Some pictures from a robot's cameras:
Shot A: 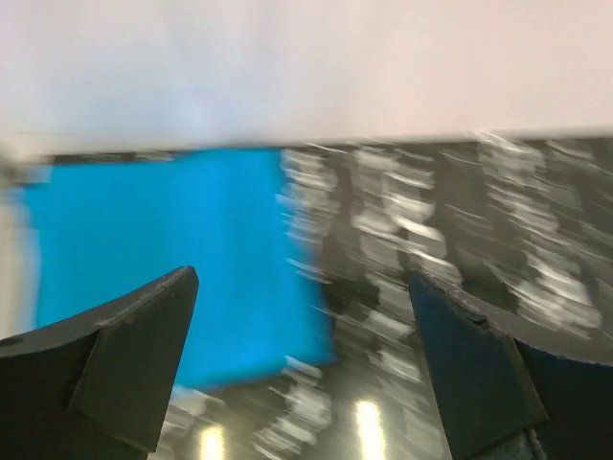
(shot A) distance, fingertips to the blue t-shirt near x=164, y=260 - 239 mm
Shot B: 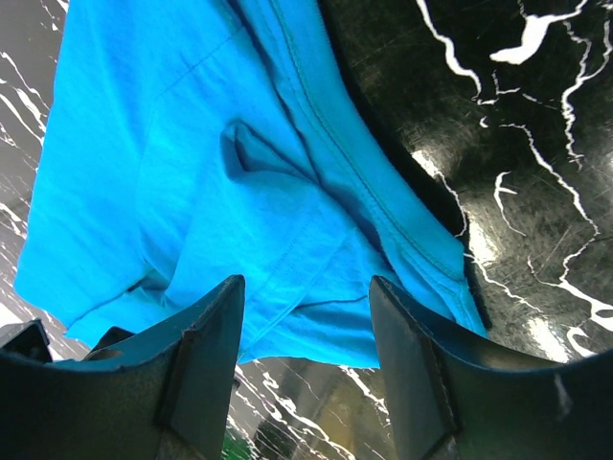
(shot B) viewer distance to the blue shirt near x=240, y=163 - 175 mm
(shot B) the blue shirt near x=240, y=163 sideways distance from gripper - 30 mm to the left
